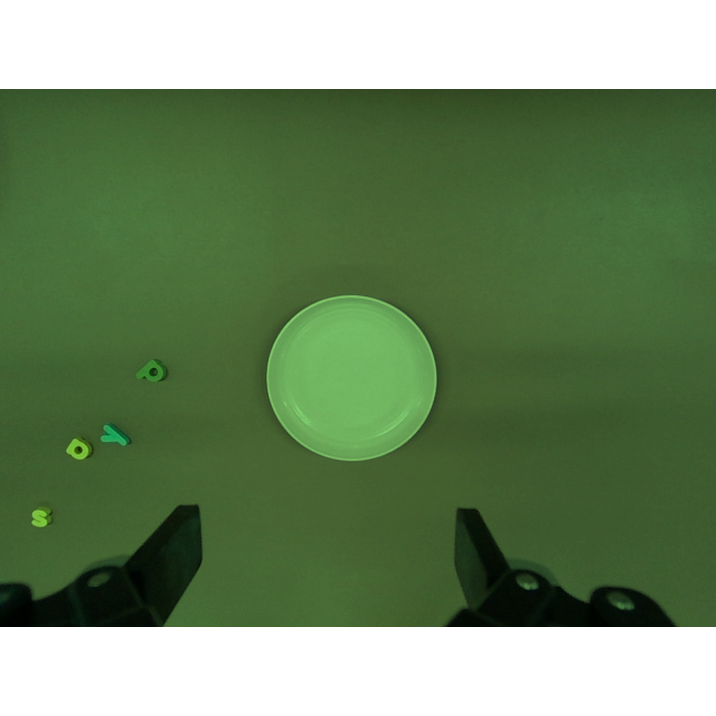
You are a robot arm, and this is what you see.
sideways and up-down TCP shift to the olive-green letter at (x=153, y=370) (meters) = left by 0.243; up by 0.003
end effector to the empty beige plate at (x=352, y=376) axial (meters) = 0.364
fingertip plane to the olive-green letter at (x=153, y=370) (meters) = 0.373
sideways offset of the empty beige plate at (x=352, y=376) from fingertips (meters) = right by 0.003
